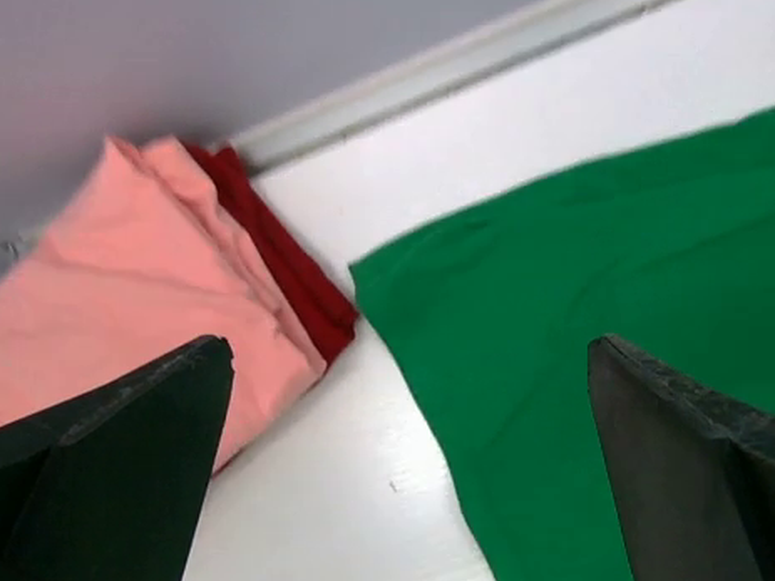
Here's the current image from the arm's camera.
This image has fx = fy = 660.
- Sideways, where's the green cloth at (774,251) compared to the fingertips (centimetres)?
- right 21.1 cm
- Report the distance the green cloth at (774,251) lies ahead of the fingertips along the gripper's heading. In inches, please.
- approximately 6.7 in
